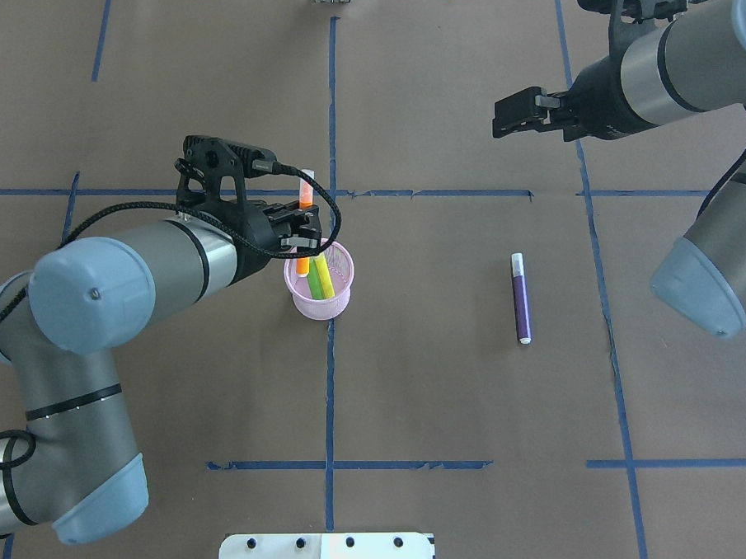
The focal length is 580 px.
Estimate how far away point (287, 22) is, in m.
1.019
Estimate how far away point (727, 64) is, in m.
0.388
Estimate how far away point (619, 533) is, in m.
0.730
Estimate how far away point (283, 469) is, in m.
0.758
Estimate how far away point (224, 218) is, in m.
0.502
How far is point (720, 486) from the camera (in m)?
0.755
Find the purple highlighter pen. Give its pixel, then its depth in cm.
(523, 305), 82.7 cm
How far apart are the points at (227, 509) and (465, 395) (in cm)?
34.7
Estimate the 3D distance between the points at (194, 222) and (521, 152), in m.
0.625
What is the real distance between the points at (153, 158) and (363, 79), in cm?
36.9
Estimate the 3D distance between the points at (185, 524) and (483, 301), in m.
0.500
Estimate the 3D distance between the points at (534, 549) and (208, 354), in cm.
49.4
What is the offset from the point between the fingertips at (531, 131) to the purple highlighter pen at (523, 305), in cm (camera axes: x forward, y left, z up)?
17.5, -4.5, -21.0
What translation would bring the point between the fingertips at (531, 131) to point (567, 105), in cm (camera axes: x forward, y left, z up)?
-11.7, 0.4, -0.3
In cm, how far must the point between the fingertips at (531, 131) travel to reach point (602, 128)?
14.1
